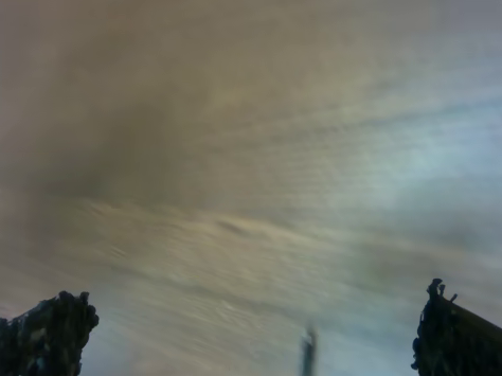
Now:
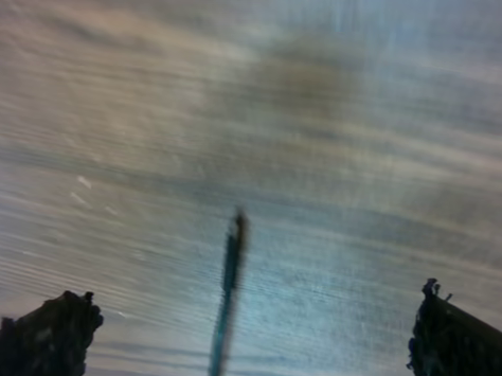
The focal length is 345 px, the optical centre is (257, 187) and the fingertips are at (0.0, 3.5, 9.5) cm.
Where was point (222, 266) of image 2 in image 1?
[301, 363]
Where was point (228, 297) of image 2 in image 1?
out of view
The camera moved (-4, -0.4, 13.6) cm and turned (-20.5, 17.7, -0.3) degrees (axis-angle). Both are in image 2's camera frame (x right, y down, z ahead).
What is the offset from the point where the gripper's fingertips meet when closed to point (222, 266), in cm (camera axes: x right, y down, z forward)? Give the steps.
Match in image 1: (301, 363)
Lens distortion: small
Corrected for the turn = (301, 363) rotated by (20.5, -17.7, 0.3) degrees = (193, 227)
Shift in y = 227 - 266 = -39 px
Pixels from centre = 227 - 187 = 40 px
Depth = (focal length * move down - pixels from centre * move ahead) / shift = (345 * (-0.4) - 40 * 13.6) / (-39) = (-138 - 544) / (-39) = -682 / (-39) = 17.5 cm
Right of the camera = (x - centre x) * depth / focal length = (222 - 257) * 17.5 / 345 = -1.8 cm
Down from the camera = (y - centre y) * depth / focal length = (266 - 187) * 17.5 / 345 = 4.0 cm
Offset = (right, down, depth) - fingertips = (-1.8, 4.0, 17.5) - (0.0, 3.5, 9.5) = (-1.8, 0.5, 8.0) cm
Between the fingers? no
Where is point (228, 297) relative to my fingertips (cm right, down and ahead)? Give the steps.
Match in image 1: out of view, so can't triangulate
Estimated depth ~ 18.6 cm
Right of the camera = (x - centre x) * depth / focal length = (228 - 257) * 18.6 / 345 = -1.6 cm
Down from the camera = (y - centre y) * depth / focal length = (297 - 187) * 18.6 / 345 = 5.9 cm
Offset = (right, down, depth) - fingertips = (-1.6, 5.9, 18.6) - (0.0, 3.5, 9.5) = (-1.6, 2.4, 9.1) cm
Between the fingers? no
